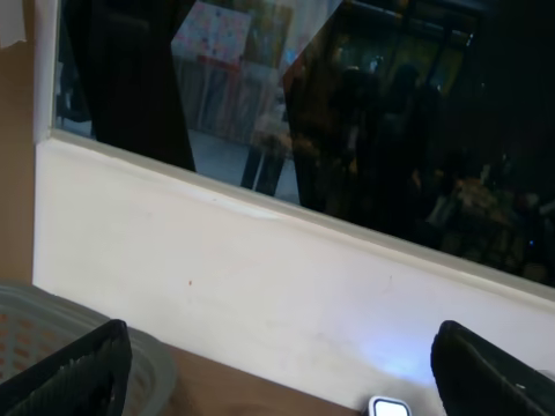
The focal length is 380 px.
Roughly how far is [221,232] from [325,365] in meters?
0.345

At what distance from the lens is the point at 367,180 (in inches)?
26.22

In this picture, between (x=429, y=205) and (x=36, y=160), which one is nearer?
(x=429, y=205)

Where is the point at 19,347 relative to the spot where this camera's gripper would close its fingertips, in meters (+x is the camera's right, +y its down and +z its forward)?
(-0.338, 0.149, 0.392)

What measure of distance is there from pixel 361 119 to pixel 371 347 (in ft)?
1.413

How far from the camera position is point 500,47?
566 millimetres

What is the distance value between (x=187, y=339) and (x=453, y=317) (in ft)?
1.742

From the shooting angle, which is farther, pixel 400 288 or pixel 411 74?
pixel 400 288

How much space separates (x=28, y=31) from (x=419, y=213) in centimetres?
72.7

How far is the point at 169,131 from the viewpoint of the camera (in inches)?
27.24

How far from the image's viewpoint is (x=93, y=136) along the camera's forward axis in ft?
2.363

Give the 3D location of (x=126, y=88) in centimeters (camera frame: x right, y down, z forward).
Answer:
(-27.3, -21.7, 67.8)

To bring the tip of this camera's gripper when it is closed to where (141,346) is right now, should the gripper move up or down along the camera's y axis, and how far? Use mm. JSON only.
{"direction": "down", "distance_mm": 127}

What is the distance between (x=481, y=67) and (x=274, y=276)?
19.43 inches

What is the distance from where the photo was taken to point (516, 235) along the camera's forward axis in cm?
65.2

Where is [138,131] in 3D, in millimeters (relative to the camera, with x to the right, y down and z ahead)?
(-260, -144, 702)

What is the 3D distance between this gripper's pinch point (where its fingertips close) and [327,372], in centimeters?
74.0

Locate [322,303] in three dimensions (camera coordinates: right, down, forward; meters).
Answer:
(0.085, 0.181, 0.713)

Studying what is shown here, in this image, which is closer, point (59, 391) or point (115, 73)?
point (59, 391)

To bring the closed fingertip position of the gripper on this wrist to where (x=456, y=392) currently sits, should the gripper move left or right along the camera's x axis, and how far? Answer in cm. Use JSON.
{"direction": "right", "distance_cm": 4.1}

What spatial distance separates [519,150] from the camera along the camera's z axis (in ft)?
1.994

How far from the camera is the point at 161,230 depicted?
0.719 meters

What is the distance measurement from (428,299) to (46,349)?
0.601 m

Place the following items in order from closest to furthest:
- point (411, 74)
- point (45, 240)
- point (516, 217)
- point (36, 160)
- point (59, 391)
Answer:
1. point (59, 391)
2. point (411, 74)
3. point (516, 217)
4. point (36, 160)
5. point (45, 240)

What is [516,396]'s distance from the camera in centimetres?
6.2

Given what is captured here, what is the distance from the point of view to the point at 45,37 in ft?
2.121

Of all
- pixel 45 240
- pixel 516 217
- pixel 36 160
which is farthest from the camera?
pixel 45 240
